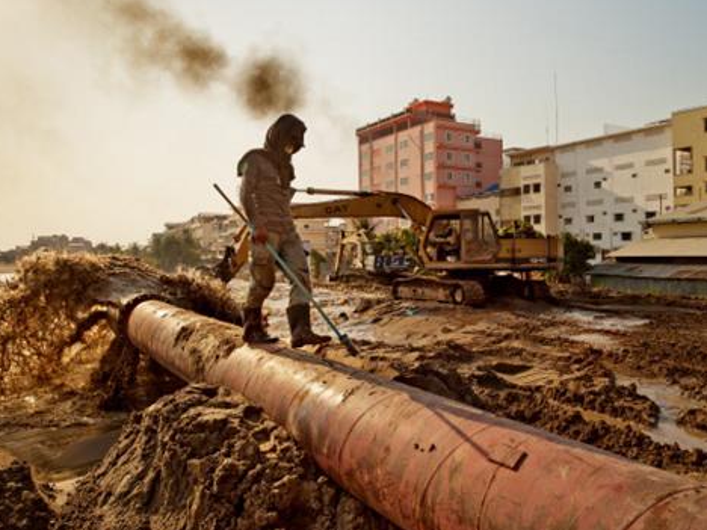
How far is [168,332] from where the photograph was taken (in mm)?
5816

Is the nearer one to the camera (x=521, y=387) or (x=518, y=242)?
(x=521, y=387)

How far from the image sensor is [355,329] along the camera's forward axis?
1318 cm

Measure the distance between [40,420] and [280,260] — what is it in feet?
12.8

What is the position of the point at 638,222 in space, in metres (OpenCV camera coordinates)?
(20.00, -2.99, 41.40)

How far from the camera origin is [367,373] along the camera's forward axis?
133 inches

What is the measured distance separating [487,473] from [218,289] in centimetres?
704

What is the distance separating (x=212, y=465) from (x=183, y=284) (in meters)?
5.72

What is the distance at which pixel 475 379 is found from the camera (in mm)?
7114

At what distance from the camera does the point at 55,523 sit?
3459 mm

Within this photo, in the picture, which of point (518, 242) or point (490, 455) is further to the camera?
point (518, 242)

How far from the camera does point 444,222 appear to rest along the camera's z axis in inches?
636

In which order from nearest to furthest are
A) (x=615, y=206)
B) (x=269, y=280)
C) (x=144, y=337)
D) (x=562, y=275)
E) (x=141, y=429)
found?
(x=141, y=429), (x=269, y=280), (x=144, y=337), (x=562, y=275), (x=615, y=206)

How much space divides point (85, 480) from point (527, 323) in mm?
10502

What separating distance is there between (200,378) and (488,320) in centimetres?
958

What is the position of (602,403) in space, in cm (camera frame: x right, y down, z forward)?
(265, 148, 633)

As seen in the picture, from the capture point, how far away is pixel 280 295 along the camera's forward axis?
25391mm

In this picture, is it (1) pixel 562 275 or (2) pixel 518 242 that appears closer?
(2) pixel 518 242

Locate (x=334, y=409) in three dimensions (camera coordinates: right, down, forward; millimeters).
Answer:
(-97, 731, 2955)

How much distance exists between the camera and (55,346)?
26.8ft

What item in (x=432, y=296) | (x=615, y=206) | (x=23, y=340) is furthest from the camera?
(x=615, y=206)

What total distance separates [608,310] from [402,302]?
5380 millimetres

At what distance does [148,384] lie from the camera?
790 centimetres
